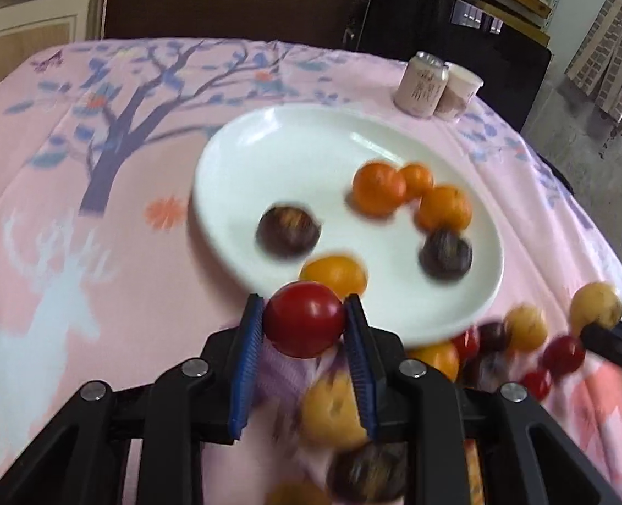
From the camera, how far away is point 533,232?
0.34 m

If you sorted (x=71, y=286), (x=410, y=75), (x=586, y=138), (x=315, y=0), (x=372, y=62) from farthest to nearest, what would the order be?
(x=586, y=138)
(x=315, y=0)
(x=372, y=62)
(x=410, y=75)
(x=71, y=286)

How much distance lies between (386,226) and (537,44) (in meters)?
1.51

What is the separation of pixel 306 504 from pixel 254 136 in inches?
10.99

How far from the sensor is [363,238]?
0.26 metres

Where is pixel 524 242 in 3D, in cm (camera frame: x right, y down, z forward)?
(24.2, -0.7, 32.8)

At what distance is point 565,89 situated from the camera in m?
1.16

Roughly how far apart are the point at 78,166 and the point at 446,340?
32.0 cm

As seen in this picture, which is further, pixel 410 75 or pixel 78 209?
pixel 410 75

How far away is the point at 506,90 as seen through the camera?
1208 mm

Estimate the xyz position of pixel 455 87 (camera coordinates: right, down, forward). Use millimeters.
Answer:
(226, -249, 442)

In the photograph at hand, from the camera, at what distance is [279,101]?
1.267 ft

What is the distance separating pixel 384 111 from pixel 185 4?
2.741ft

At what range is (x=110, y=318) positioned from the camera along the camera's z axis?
0.18 metres

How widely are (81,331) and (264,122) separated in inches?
9.23

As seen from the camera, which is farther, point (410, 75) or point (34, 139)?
point (410, 75)

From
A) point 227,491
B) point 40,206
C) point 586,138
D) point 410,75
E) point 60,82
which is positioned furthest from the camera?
point 586,138

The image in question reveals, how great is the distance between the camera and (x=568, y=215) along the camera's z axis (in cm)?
38.6

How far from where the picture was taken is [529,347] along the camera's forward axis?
0.694ft

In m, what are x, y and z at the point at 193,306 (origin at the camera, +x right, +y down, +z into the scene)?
(-0.072, 0.035, 0.200)

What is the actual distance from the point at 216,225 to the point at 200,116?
0.603 ft

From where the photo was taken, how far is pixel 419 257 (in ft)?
0.87

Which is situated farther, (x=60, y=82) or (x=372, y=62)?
(x=372, y=62)
